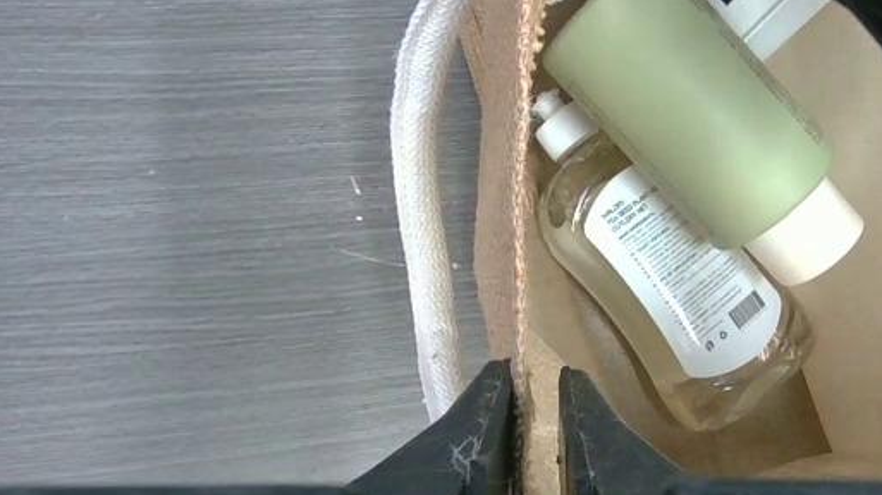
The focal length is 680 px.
### fingertips to the olive-green bottle @ (685,100) under 40 cm?
(1) Yes
(2) No
1

